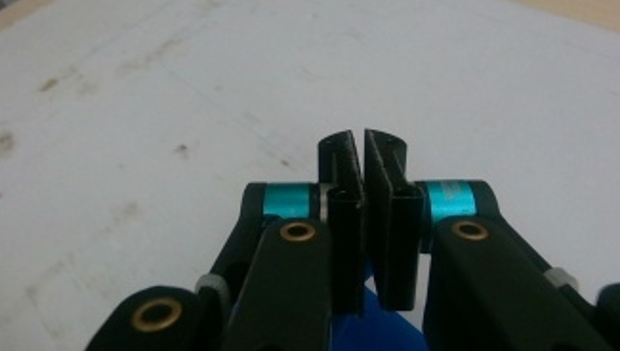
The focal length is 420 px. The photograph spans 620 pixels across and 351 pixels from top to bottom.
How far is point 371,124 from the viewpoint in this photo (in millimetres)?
261

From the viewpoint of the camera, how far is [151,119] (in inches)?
11.99

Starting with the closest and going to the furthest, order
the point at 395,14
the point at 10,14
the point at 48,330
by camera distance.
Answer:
the point at 48,330 → the point at 395,14 → the point at 10,14

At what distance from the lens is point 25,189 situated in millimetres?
287

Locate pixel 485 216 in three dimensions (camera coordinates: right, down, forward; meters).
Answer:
(0.035, 0.008, 0.083)

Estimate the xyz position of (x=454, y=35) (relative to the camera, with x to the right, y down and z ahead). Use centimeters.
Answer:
(10.5, -10.1, 29.5)

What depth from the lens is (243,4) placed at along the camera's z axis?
37.3cm

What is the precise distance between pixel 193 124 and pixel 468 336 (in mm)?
261

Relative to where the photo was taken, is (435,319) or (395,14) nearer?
(435,319)

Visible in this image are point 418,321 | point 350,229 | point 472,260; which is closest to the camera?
point 472,260

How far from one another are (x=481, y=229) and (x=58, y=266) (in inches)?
9.87

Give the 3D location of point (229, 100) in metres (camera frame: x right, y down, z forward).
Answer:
(-0.058, -0.055, 0.300)

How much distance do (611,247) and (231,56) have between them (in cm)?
27.8

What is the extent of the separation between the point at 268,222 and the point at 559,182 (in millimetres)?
188

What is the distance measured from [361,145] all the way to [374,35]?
108 mm

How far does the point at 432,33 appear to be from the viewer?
0.301 meters

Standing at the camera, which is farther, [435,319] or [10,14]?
[10,14]

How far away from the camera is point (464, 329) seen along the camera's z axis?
0.207 feet

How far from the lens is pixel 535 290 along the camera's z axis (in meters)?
0.058

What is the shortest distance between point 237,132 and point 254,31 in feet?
0.370

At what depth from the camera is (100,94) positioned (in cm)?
33.4

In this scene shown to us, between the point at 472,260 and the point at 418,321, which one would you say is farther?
the point at 418,321

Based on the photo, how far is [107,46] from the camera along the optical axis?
1.228 ft
